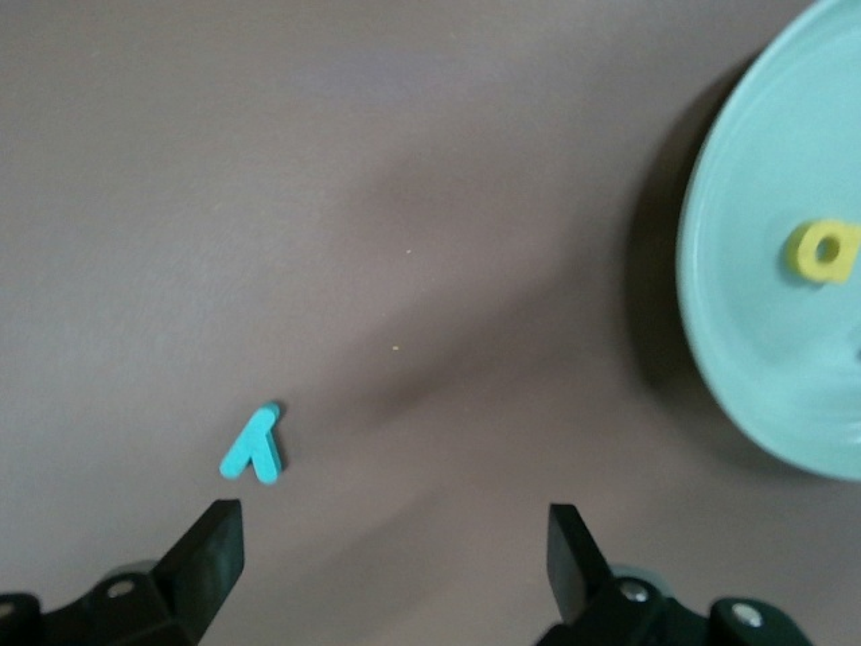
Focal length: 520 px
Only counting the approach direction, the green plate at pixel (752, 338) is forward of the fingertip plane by 5.9 centimeters.
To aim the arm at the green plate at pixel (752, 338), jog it 14.6 centimeters right and 4.7 centimeters up.
